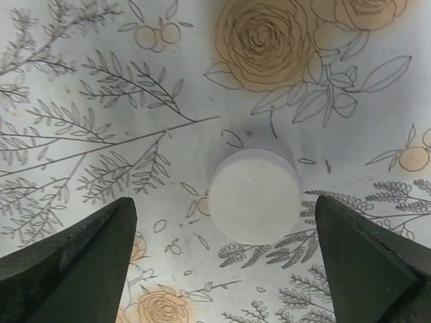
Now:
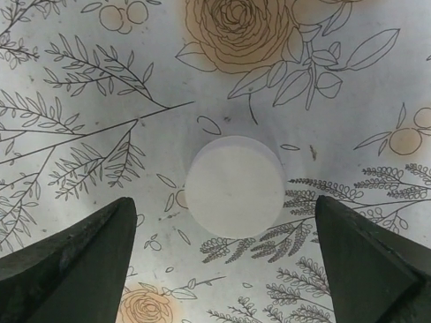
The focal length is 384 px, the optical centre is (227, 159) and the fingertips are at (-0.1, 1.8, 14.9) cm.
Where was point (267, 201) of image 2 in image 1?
[283, 211]
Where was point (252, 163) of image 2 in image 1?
[273, 175]
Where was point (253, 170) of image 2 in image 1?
[274, 182]
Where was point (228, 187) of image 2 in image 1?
[249, 197]
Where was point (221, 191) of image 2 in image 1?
[243, 200]
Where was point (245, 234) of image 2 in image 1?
[261, 241]
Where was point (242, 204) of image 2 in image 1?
[262, 212]
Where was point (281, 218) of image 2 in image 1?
[296, 227]
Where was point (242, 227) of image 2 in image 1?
[259, 234]
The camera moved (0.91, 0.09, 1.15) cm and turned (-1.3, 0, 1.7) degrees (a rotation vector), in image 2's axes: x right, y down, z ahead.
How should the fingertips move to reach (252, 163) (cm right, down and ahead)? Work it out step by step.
Match in image 1: (273, 175)
Lens distortion: small
Corrected for the turn = (273, 175) rotated by (1.3, 0, -1.7) degrees = (273, 165)
Parallax in x = 273 - 252 = 21 px
Pixels from centre = 273 - 227 = 46 px
Depth = (focal length * move right - pixels from centre * move ahead) / parallax = (384 * 0.91 - 46 * 1.15) / 21 = (349.44 - 52.9) / 21 = 296.54 / 21 = 14.1 cm
Right of the camera = (x - centre x) * depth / focal length = (252 - 227) * 14.1 / 384 = 0.9 cm
Down from the camera = (y - centre y) * depth / focal length = (163 - 159) * 14.1 / 384 = 0.1 cm
From the fingertips = (right, down, depth) - fingertips = (0.9, 0.1, 14.1) - (-0.1, 1.8, 14.9) = (1.0, -1.7, -0.8) cm
Between the fingers? maybe
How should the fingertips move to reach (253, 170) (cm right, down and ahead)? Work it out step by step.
Match in image 1: (274, 182)
Lens distortion: small
Corrected for the turn = (274, 182) rotated by (1.3, 0, -1.7) degrees = (274, 172)
Parallax in x = 274 - 253 = 21 px
Pixels from centre = 274 - 227 = 47 px
Depth = (focal length * move right - pixels from centre * move ahead) / parallax = (384 * 0.91 - 47 * 1.15) / 21 = (349.44 - 54.05) / 21 = 295.39 / 21 = 14.1 cm
Right of the camera = (x - centre x) * depth / focal length = (253 - 227) * 14.1 / 384 = 1.0 cm
Down from the camera = (y - centre y) * depth / focal length = (170 - 159) * 14.1 / 384 = 0.4 cm
From the fingertips = (right, down, depth) - fingertips = (1.0, 0.4, 14.1) - (-0.1, 1.8, 14.9) = (1.1, -1.4, -0.8) cm
Between the fingers? maybe
